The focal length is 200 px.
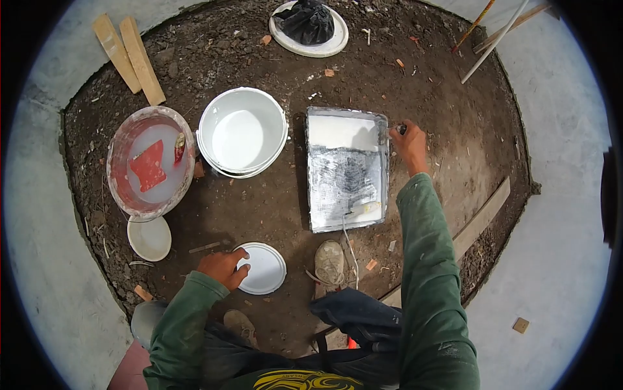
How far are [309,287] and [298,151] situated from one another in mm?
453

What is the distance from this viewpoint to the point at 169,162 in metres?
0.40

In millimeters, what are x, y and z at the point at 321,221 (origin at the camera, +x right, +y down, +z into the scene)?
(31, 74, 592)

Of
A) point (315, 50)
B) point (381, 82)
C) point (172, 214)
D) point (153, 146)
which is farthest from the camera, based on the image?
point (381, 82)

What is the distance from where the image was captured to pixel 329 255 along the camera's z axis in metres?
0.60

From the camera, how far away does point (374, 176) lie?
24.89 inches

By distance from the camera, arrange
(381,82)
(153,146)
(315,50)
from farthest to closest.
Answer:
1. (381,82)
2. (315,50)
3. (153,146)

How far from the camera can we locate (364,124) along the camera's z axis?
62.2 cm

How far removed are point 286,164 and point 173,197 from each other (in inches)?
13.10

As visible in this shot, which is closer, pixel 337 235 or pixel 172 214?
pixel 172 214

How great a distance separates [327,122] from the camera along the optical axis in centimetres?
58.3

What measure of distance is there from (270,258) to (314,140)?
37.6 cm

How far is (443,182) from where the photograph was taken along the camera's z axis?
0.79 meters

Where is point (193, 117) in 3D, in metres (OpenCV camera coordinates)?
(-0.351, -0.239, 0.493)

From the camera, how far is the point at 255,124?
49.4cm

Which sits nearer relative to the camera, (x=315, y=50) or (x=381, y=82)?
(x=315, y=50)

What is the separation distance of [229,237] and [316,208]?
0.27 m

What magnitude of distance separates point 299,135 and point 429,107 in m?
0.64

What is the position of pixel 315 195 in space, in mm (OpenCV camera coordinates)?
(12, -4, 577)

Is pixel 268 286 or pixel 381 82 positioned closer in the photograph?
pixel 268 286

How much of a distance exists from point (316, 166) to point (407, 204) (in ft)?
0.92

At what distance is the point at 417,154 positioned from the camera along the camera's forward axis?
1.318 ft

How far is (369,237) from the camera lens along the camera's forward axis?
0.68m
